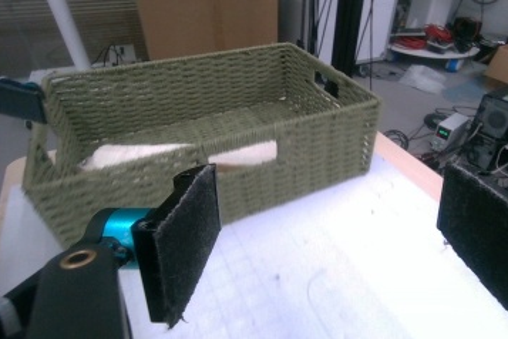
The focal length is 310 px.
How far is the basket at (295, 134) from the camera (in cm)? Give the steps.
True size: about 37.8 cm
Edges: (26, 165), (378, 115)
Apparent size = sqrt((378 - 26)^2 + (165 - 115)^2) = 356 px
Depth = focal length * true size / apparent size = 310 * 37.8 / 356 = 32.9 cm
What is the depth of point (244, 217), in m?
0.392
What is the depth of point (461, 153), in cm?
161.0
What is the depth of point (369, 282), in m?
0.329
